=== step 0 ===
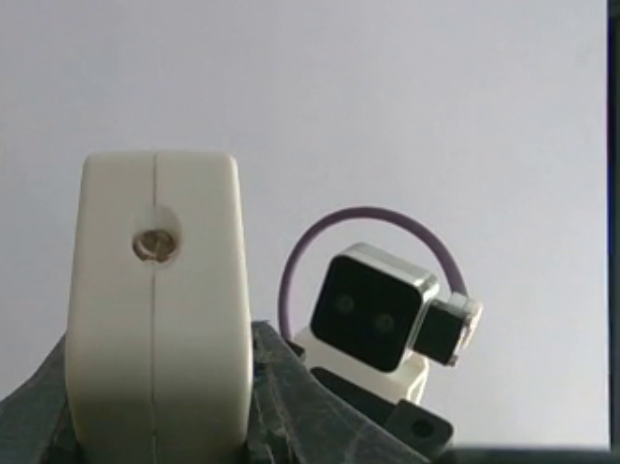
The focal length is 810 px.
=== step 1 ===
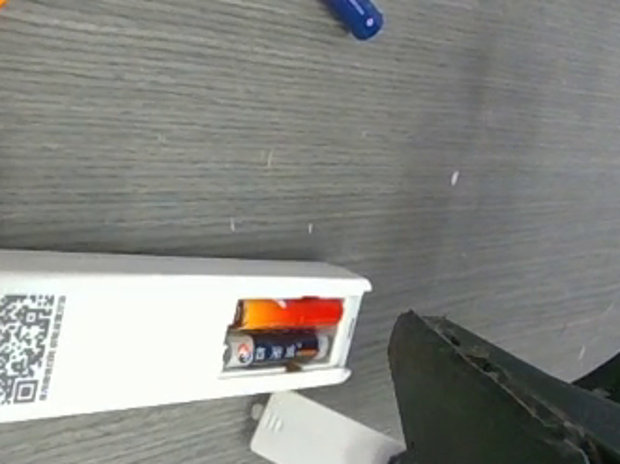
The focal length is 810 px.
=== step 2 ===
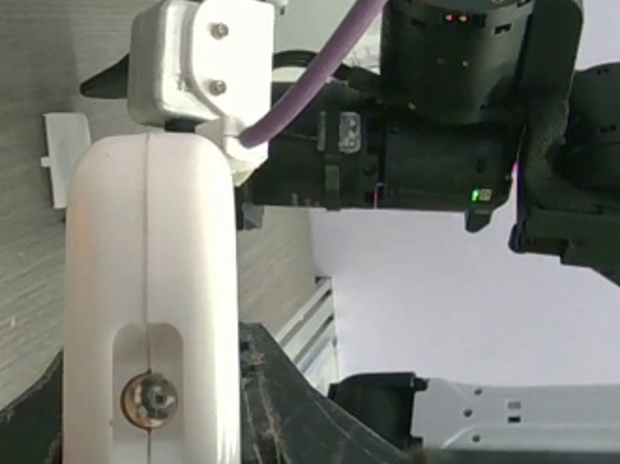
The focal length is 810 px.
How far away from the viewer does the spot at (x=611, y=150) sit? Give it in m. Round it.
About 0.33 m.
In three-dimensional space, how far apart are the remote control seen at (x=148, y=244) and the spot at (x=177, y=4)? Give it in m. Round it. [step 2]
About 0.20 m.
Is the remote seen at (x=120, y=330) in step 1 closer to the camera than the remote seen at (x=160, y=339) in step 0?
Nope.
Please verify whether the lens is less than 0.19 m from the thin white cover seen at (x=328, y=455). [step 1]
Nope.
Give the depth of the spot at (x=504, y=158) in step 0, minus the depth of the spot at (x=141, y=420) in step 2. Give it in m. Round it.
0.92 m.
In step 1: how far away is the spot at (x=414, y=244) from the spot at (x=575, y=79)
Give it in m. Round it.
About 0.12 m.
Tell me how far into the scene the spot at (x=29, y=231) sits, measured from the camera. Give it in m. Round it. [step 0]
About 0.82 m.
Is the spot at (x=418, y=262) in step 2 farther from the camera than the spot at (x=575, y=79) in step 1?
Yep.
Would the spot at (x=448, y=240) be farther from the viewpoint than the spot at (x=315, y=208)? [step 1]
Yep.
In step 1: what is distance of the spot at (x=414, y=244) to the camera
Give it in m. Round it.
About 0.31 m.
